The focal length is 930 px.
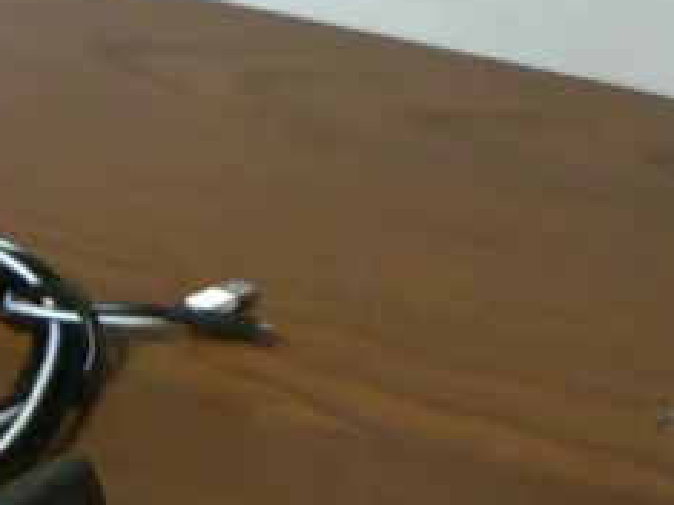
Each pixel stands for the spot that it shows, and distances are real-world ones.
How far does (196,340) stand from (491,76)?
293 millimetres

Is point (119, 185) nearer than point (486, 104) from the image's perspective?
Yes

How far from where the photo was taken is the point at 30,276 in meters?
0.371

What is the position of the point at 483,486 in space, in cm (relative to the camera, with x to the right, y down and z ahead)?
(5.0, 7.9, 31.3)

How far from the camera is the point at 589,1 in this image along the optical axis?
1.829 ft

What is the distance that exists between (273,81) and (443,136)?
0.109 m

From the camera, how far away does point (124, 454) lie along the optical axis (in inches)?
12.88

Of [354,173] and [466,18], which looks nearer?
[354,173]

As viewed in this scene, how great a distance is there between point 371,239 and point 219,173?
8.9 centimetres

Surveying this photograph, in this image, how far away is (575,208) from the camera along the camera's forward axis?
45.6 centimetres

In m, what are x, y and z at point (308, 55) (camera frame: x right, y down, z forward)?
(-0.015, -0.122, 0.591)

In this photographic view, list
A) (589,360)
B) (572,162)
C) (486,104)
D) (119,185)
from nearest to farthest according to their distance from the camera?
(589,360)
(119,185)
(572,162)
(486,104)

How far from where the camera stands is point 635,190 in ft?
1.546

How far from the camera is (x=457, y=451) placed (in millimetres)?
325

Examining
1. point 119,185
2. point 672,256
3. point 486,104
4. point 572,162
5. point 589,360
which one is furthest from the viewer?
point 486,104

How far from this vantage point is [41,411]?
1.059 ft

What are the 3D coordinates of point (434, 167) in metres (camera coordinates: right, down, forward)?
(0.051, -0.044, 0.484)

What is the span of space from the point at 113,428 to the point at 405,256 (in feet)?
0.473

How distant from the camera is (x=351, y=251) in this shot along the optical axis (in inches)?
16.60

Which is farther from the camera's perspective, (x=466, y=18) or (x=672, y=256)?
(x=466, y=18)

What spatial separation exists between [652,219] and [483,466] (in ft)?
0.628

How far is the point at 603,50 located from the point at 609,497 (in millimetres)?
348

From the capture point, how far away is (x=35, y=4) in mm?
633
